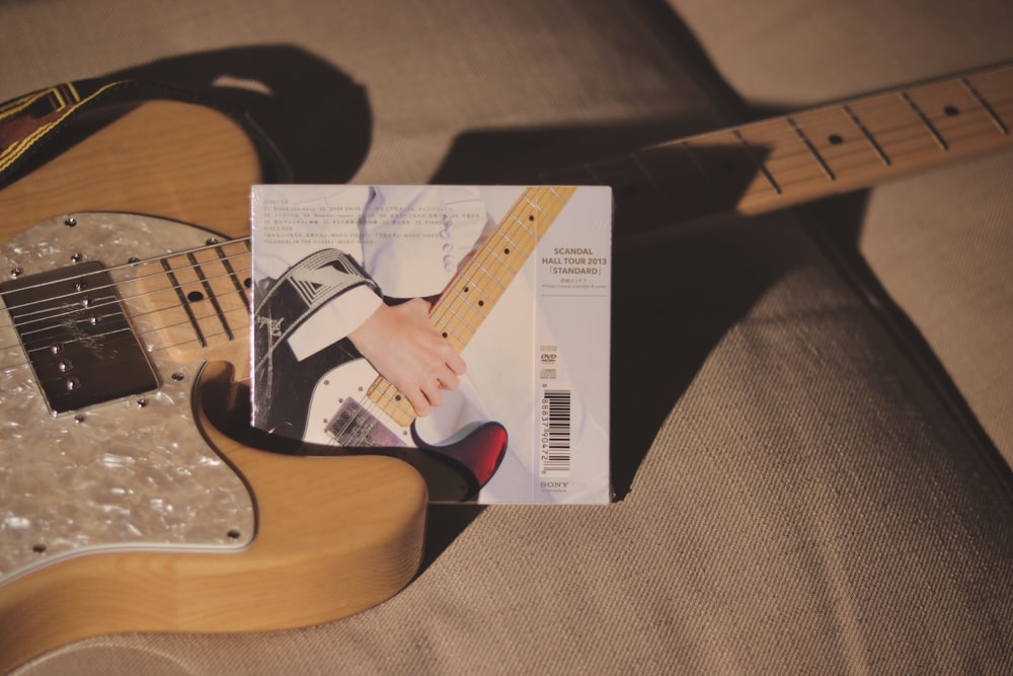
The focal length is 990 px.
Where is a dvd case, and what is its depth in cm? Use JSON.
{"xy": [440, 300], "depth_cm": 39.7}
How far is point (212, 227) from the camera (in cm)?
42.3
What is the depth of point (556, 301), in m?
0.393
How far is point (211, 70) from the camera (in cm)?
52.5
